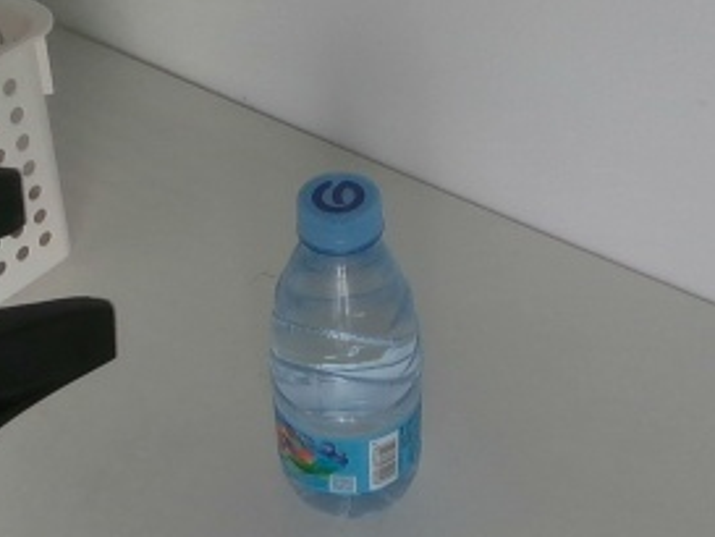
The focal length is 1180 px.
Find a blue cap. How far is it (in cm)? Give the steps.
Position in the image: (341, 221)
Endpoints: (299, 213), (381, 213)
Span in pixels = 381 - 299 = 82 px
Physical span ≈ 3.0 cm
Depth = focal length × physical span / span in pixels = 1180 × 3.0 / 82 = 43.2 cm
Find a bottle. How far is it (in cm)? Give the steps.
Position in the image: (341, 323)
Endpoints: (271, 344), (420, 344)
Span in pixels = 420 - 271 = 149 px
Physical span ≈ 6.1 cm
Depth = focal length × physical span / span in pixels = 1180 × 6.1 / 149 = 48.3 cm
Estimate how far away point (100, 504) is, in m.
0.56
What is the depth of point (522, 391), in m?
0.60
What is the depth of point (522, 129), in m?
0.64
